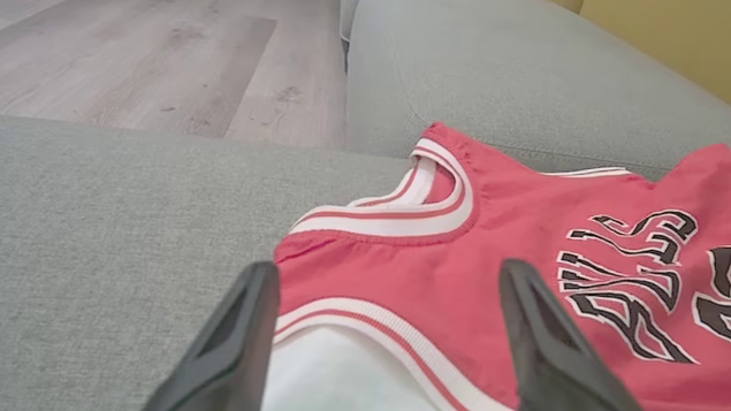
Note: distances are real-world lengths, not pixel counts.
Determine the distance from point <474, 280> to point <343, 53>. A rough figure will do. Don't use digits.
one hundred sixty-eight centimetres

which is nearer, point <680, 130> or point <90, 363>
point <90, 363>

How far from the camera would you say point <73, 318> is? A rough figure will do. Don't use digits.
twenty-one centimetres

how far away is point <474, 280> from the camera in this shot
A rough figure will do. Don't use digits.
twenty-five centimetres

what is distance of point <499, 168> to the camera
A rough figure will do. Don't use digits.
forty centimetres

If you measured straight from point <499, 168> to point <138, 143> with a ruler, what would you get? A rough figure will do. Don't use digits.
twenty-four centimetres

